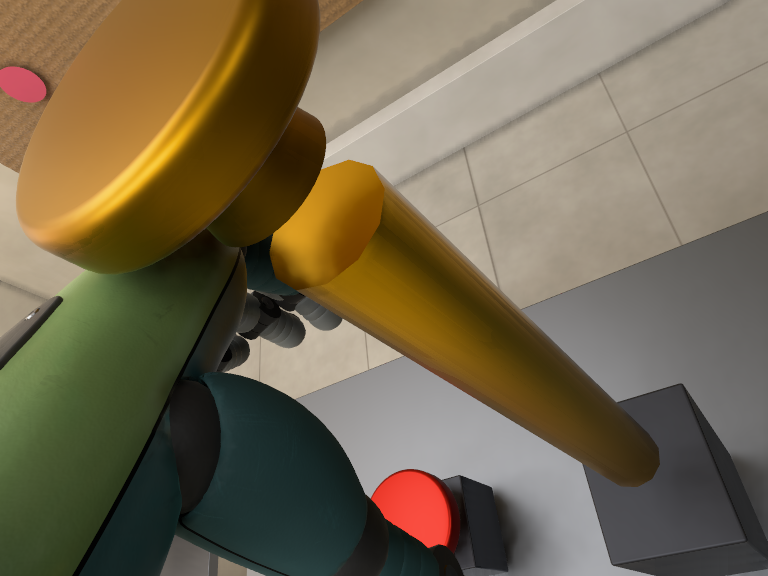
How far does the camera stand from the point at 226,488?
93 millimetres

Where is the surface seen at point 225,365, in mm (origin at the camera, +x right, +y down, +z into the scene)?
(-55, 27, 203)

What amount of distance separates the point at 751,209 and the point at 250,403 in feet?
5.406

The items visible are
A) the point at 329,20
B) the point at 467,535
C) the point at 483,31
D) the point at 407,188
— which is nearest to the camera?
the point at 467,535

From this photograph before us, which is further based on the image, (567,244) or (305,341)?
(305,341)

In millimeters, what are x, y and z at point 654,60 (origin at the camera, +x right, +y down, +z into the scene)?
(833, -700, 1789)

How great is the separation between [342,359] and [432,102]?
919mm

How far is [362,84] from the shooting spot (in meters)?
1.980

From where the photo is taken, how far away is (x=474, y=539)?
1.918 ft

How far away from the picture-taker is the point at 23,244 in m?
2.479

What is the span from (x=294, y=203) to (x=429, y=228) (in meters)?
0.047

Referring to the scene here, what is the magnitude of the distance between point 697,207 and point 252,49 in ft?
5.493

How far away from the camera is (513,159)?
1949mm

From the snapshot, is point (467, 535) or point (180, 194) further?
point (467, 535)

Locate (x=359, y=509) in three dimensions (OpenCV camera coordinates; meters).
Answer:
(-0.005, 0.044, 0.115)

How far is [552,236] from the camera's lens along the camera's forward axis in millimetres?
1736

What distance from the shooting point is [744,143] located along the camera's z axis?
1.519m

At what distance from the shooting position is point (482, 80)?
6.137ft

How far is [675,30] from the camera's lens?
178.8cm

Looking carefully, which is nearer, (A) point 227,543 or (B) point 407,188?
(A) point 227,543

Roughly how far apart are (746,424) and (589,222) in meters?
1.200

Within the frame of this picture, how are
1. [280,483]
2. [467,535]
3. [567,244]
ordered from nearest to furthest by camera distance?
[280,483] < [467,535] < [567,244]

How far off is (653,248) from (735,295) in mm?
1003
